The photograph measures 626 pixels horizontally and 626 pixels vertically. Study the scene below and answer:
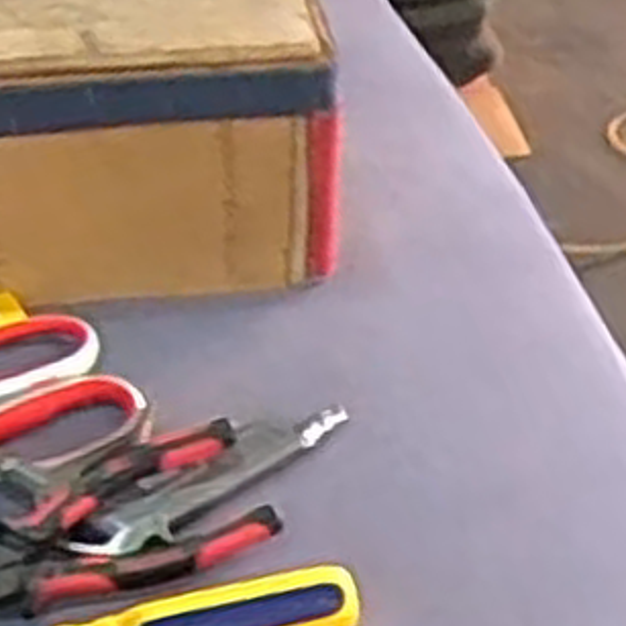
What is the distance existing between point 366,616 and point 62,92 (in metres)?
0.28

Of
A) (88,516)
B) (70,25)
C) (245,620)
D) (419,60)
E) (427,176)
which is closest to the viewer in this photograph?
(245,620)

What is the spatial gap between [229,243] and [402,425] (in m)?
0.14

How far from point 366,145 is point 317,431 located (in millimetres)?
277

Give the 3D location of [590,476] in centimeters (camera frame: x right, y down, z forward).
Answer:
(12.7, 7.5, 66.5)

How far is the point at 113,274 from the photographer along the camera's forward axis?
745 mm

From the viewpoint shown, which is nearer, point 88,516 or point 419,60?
point 88,516

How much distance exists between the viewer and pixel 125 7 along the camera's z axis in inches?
28.62

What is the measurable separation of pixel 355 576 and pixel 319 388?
0.12 metres

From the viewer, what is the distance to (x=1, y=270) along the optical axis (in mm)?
733

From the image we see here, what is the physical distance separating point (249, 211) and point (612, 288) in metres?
1.38

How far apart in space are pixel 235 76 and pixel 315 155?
2.21 inches

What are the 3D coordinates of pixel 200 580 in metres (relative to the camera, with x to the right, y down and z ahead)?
(-0.044, 0.106, 0.586)

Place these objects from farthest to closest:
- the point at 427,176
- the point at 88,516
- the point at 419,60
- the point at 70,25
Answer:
the point at 419,60 → the point at 427,176 → the point at 70,25 → the point at 88,516

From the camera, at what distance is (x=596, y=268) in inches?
81.76

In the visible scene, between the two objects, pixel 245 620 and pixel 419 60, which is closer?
pixel 245 620

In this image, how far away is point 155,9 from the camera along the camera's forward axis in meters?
0.73

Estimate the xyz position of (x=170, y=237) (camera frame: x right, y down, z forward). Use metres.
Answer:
(-0.070, -0.037, 0.735)

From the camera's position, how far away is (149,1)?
73.7 centimetres

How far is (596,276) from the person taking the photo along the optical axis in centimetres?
205.1

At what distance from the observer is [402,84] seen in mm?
959

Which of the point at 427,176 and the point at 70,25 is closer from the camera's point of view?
the point at 70,25

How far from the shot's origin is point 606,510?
0.65m
